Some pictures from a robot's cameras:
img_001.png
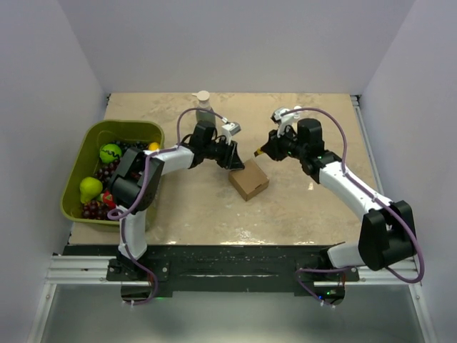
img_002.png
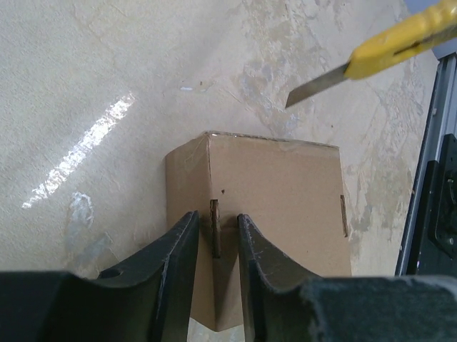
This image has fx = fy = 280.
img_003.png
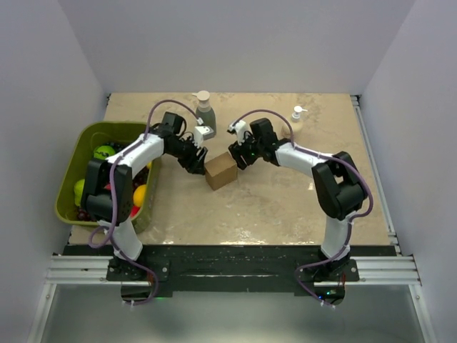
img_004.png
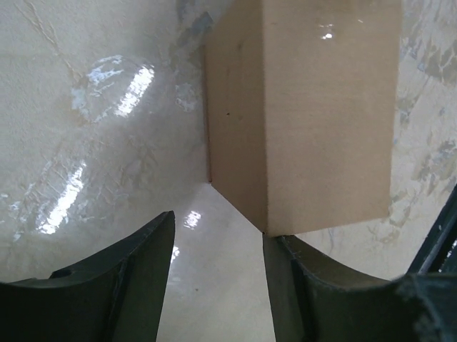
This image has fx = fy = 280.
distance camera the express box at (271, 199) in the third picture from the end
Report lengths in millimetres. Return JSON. {"value_mm": 163}
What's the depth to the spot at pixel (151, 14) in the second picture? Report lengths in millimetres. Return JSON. {"value_mm": 205}
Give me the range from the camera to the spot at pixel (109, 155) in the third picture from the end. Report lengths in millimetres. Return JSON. {"value_mm": 176}
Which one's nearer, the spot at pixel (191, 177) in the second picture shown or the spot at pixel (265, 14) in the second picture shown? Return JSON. {"value": "spot at pixel (191, 177) in the second picture shown"}
